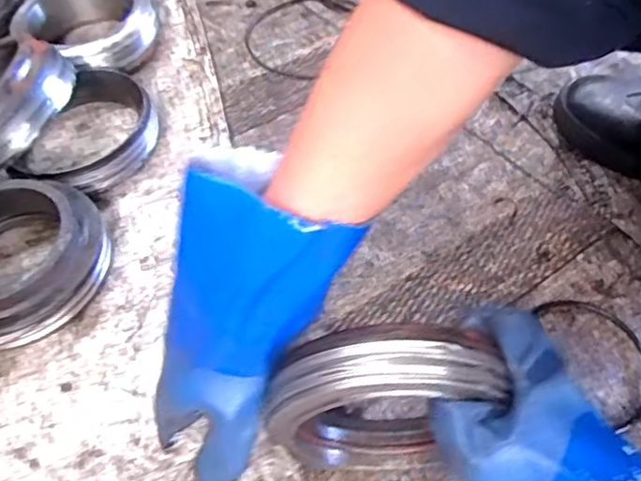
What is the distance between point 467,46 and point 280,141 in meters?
0.395

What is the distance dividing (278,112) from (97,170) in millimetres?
192

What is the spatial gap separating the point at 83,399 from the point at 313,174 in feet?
0.991

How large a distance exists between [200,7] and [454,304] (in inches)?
19.89

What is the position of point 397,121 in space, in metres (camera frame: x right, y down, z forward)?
(0.036, -0.055, 0.275)

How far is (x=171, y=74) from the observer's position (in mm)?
700

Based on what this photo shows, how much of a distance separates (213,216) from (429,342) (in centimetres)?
13.4

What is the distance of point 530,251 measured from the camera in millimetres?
535

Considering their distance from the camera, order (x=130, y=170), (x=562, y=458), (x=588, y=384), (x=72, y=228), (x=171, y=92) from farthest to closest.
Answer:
1. (x=171, y=92)
2. (x=130, y=170)
3. (x=72, y=228)
4. (x=588, y=384)
5. (x=562, y=458)

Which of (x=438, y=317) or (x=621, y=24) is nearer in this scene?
(x=621, y=24)

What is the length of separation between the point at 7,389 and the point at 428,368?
0.354m

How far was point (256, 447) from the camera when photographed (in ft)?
1.266

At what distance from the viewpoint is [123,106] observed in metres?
0.682

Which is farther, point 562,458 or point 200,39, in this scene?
point 200,39

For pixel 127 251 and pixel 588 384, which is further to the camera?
pixel 127 251

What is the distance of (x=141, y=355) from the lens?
50.6cm

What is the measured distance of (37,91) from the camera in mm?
575

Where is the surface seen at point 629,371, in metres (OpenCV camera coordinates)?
(0.242, 0.103, 0.469)

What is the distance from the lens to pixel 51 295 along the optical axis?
50.7 centimetres

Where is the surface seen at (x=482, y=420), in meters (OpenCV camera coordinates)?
(0.088, 0.097, 0.331)

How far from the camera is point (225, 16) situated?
2.480ft

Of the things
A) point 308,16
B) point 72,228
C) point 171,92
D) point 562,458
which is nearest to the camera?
point 562,458

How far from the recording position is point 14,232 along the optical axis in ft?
1.923
